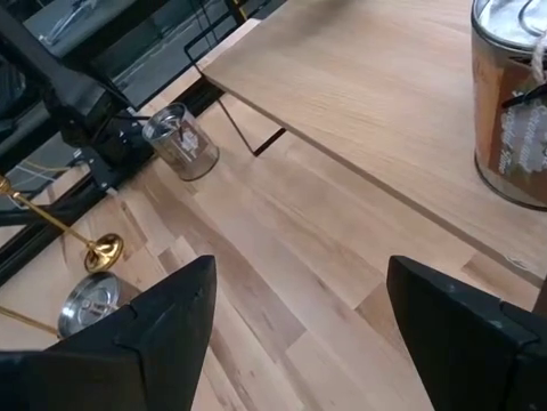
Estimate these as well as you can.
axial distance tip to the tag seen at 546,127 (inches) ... 1.3
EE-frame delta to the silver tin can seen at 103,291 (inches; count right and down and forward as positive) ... -7.2, +6.1, +8.6
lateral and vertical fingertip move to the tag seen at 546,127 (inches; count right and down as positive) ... +3.3, -1.4
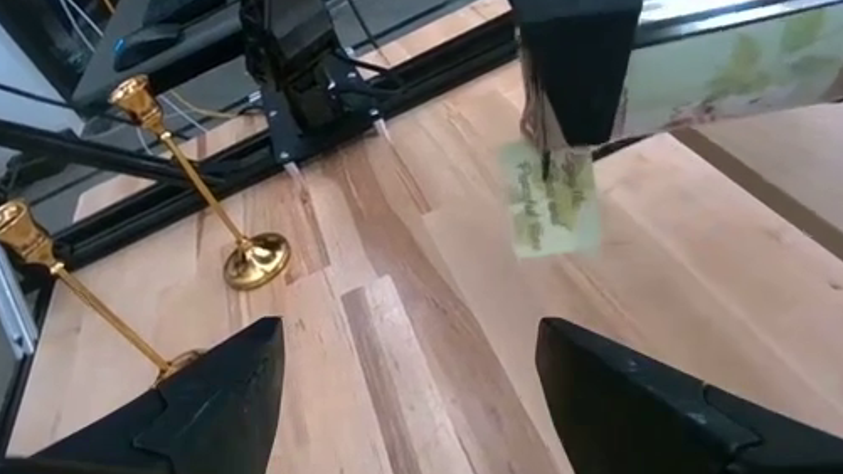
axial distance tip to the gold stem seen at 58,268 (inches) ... 8.3
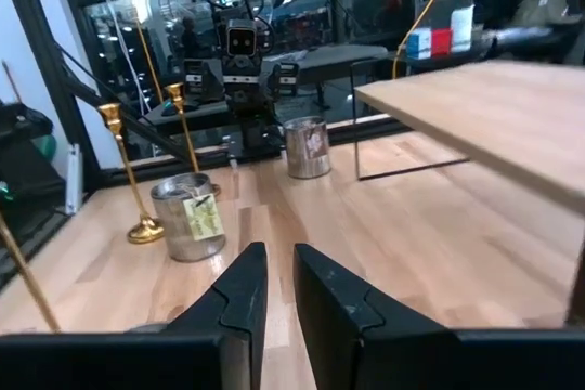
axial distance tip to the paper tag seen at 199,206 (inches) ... 11.0
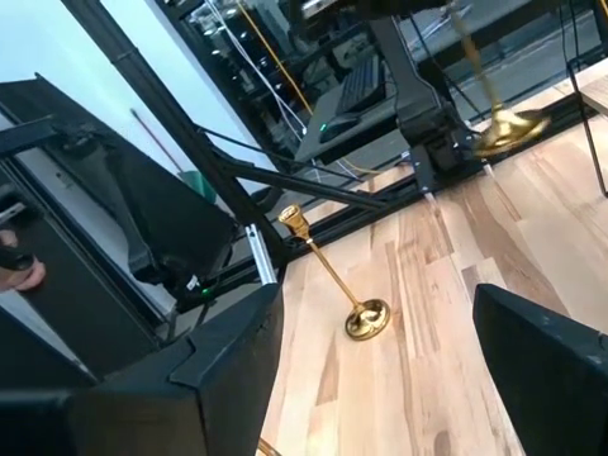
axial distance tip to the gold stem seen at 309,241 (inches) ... 13.9
